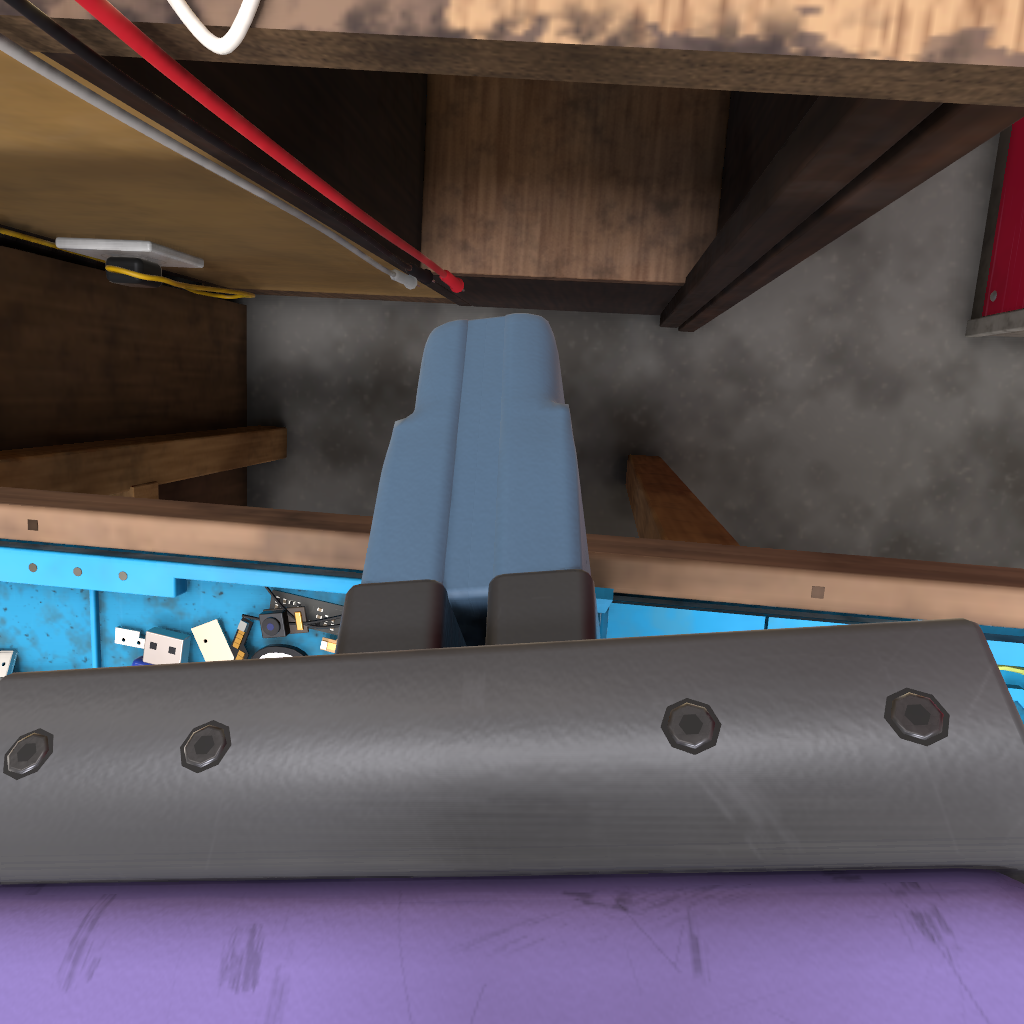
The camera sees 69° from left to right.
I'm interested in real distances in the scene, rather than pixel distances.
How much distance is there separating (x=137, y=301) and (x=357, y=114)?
1.270ft

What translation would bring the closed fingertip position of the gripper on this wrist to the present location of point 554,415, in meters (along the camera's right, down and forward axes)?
(0.007, 0.006, -0.032)

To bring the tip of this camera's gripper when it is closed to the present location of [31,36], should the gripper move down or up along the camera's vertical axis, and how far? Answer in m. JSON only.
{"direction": "up", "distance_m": 0.100}

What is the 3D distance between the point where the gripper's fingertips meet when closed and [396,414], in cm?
86.2

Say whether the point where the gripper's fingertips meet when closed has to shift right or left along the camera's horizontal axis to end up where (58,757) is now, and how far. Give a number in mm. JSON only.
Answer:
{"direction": "left", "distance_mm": 41}

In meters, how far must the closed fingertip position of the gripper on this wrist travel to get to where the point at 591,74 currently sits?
0.097

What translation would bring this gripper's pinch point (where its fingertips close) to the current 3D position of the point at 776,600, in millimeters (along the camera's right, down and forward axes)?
(70, 42, 63)

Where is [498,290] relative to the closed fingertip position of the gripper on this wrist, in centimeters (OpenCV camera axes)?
(-1.3, -21.0, 63.4)

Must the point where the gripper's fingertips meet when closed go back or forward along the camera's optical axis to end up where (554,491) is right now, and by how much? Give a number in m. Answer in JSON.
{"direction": "back", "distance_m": 0.041}

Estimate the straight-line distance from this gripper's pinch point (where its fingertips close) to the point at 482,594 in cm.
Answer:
5.5

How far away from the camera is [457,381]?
0.105 metres

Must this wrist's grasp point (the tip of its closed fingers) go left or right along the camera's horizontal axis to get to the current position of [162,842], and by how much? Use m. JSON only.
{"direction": "left", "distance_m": 0.028}

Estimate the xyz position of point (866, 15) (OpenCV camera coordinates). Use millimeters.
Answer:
(73, -102, 153)

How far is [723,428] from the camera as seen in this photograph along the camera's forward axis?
0.925m

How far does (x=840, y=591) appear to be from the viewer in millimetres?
190

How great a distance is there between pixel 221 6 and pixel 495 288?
0.595m

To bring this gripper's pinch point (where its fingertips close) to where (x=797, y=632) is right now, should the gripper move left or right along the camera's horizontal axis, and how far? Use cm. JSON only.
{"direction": "right", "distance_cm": 2.6}

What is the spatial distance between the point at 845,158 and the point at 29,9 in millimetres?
236

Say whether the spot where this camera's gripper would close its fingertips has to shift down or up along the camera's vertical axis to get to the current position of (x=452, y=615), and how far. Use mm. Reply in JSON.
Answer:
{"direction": "down", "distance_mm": 31}

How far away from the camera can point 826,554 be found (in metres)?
0.212
